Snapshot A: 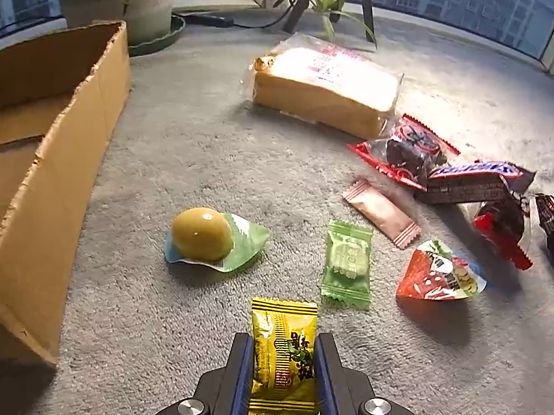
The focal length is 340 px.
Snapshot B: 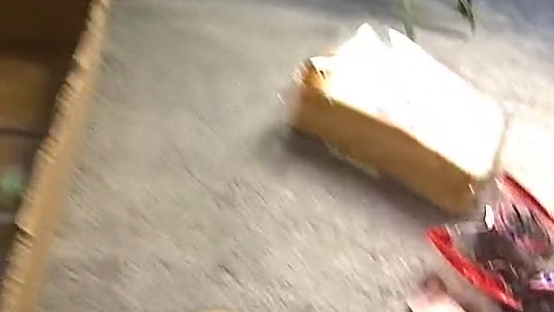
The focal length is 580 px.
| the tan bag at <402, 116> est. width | 0.118 metres |
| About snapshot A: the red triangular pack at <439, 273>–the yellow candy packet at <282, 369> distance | 0.094 metres |
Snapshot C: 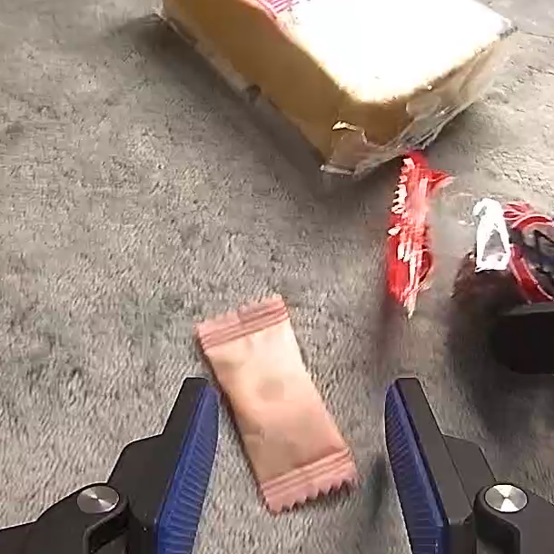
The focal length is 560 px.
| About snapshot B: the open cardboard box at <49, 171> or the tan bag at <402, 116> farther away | the tan bag |
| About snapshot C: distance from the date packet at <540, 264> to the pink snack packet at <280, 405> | 0.075 metres |
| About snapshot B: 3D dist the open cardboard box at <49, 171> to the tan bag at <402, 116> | 0.183 metres |
